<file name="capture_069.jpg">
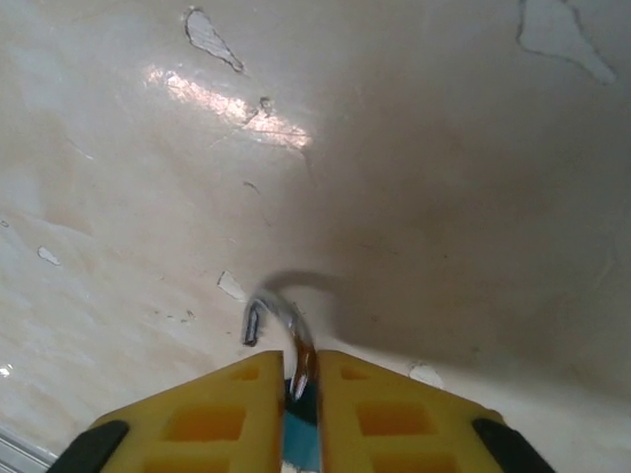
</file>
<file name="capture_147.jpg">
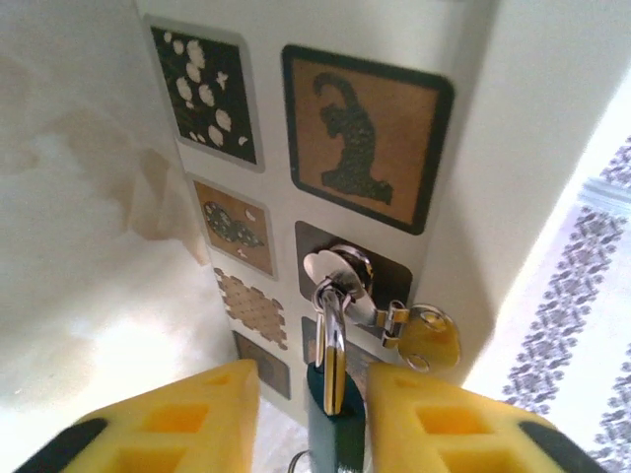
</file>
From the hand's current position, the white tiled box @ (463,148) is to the right.
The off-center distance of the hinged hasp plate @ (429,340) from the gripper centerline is 1.0 in to the right.
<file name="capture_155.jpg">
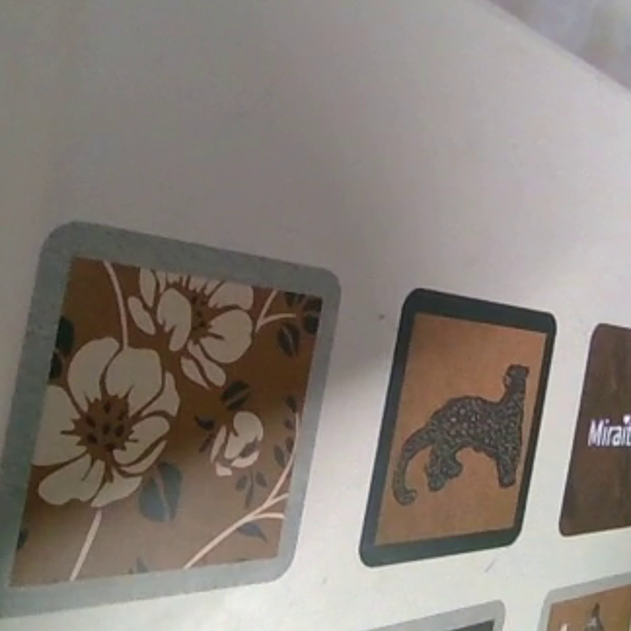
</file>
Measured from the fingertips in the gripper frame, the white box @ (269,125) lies 0.1 in to the left, 1.8 in up and 0.6 in forward.
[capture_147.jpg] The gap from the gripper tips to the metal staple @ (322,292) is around 0.9 in.
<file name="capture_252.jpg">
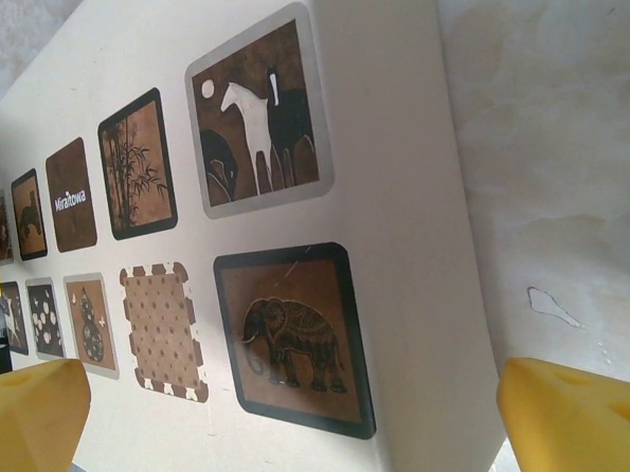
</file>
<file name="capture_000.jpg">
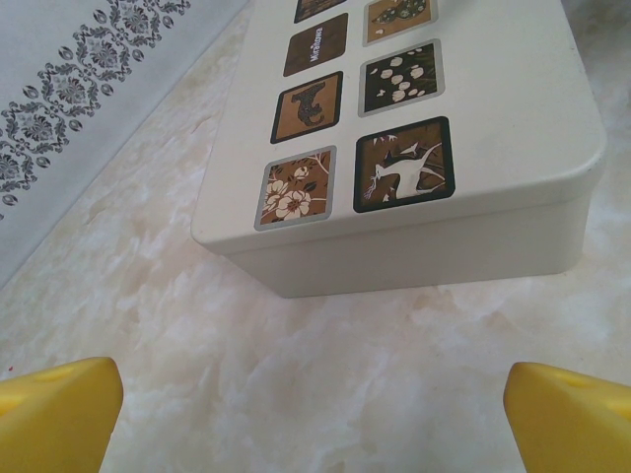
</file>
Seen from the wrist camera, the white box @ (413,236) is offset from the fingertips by 1.7 in to the right.
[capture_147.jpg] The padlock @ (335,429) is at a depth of 3.3 in.
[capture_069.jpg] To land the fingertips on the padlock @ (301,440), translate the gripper 0.0 in to the right, 0.5 in down and 0.2 in back.
